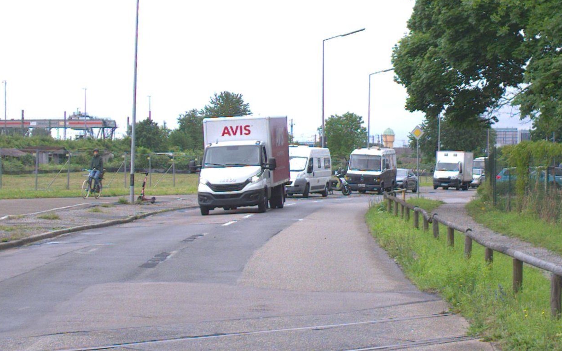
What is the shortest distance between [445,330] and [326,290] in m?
4.09

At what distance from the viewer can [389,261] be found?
911 inches

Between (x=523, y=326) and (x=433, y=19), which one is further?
(x=433, y=19)

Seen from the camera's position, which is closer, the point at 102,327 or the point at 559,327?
the point at 559,327

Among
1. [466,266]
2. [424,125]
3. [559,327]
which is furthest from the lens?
[424,125]

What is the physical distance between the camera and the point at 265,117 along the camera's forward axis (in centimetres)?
4893

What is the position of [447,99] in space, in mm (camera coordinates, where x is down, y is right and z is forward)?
(-2432, 5392, 50119)

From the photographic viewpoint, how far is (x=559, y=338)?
12.3 metres

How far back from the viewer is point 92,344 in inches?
507

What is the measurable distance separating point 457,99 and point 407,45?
7.96 ft

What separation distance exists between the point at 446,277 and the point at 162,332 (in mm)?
5966

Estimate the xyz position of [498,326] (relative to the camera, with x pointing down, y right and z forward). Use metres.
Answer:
(1.35, 1.94, 13.88)

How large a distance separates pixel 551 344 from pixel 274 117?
3708 centimetres

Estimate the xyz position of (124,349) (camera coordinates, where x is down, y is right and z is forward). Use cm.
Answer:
(140, -126, 1258)

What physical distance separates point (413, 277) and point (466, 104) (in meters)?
30.5

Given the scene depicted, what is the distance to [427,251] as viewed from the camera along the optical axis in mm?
22405

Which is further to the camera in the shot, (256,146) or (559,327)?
(256,146)

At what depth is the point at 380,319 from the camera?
15.3m

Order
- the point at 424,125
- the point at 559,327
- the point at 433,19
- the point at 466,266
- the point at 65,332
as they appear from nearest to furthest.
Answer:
the point at 559,327 < the point at 65,332 < the point at 466,266 < the point at 433,19 < the point at 424,125

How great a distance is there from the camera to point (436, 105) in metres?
52.1

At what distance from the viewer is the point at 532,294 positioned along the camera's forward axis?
50.5 feet

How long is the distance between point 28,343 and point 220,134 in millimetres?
36175

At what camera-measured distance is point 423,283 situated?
19594 millimetres
